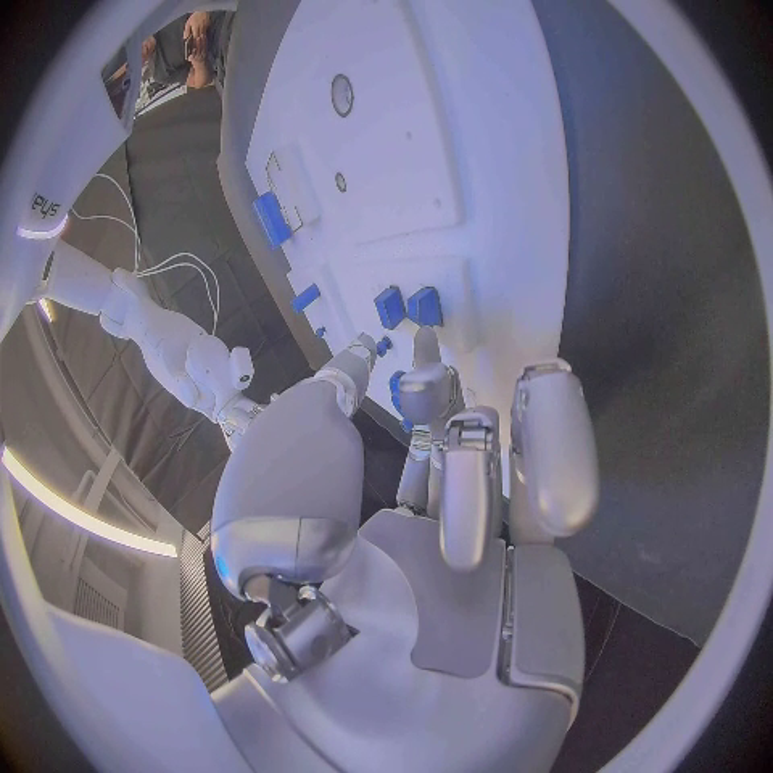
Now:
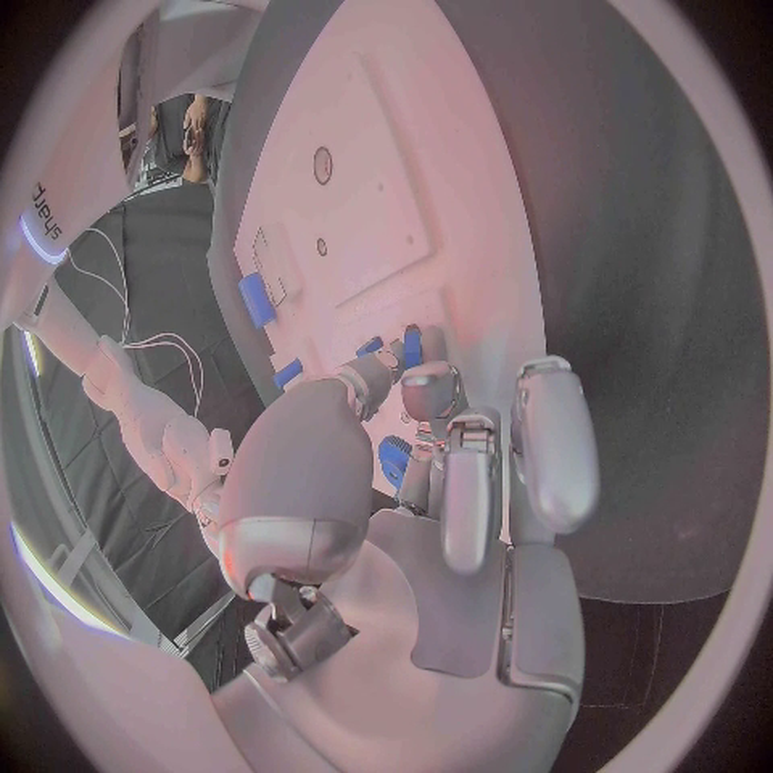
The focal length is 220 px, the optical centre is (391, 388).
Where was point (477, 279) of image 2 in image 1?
[504, 262]
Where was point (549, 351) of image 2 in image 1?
[561, 350]
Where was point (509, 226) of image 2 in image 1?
[548, 220]
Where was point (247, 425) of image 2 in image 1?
[263, 329]
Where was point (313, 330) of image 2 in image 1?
[331, 259]
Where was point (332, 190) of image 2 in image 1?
[352, 125]
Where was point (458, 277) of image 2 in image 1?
[484, 253]
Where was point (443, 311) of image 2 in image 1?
[464, 283]
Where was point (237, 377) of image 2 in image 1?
[253, 282]
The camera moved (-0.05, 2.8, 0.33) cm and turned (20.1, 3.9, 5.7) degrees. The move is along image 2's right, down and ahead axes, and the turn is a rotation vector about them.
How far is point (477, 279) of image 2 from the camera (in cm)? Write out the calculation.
In image 1: (504, 262)
Lens distortion: too large to triangulate
Depth ≈ 10.9 cm
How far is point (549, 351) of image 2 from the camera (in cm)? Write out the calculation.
In image 1: (561, 350)
Lens distortion: too large to triangulate
Depth ≈ 10.3 cm
